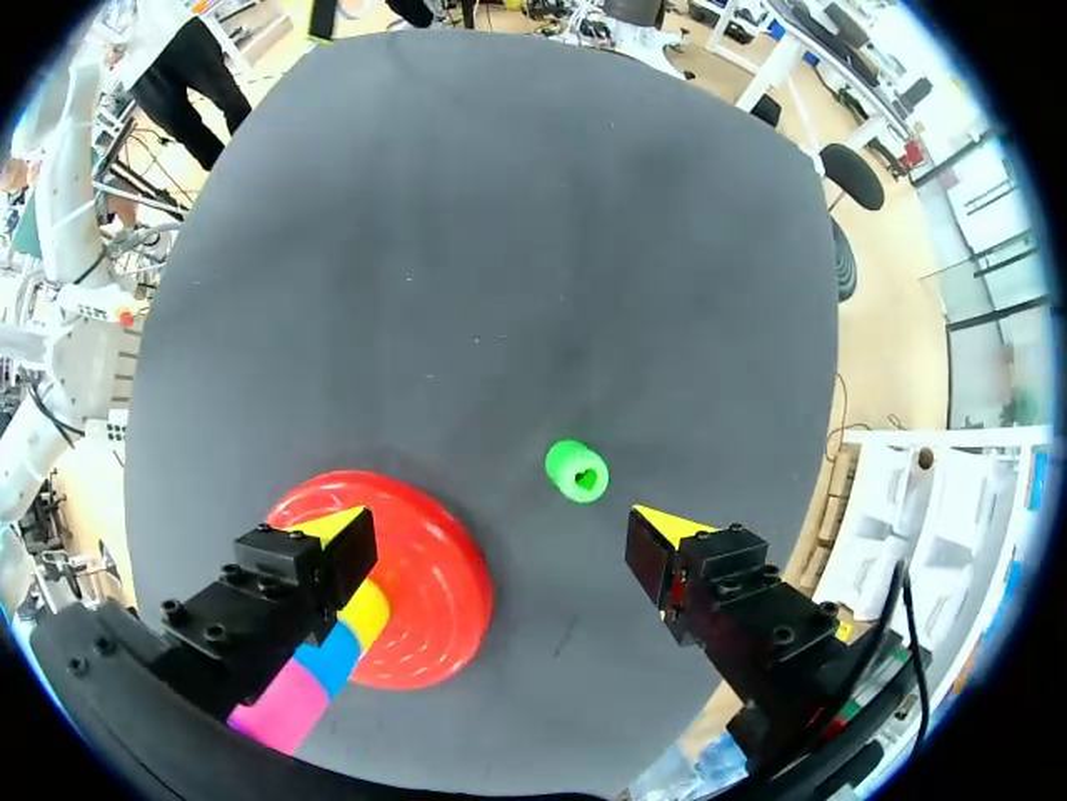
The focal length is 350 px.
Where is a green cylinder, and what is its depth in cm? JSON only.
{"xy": [576, 468], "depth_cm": 15.9}
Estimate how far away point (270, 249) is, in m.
0.222
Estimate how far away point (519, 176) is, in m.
0.224
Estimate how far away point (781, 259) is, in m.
0.218
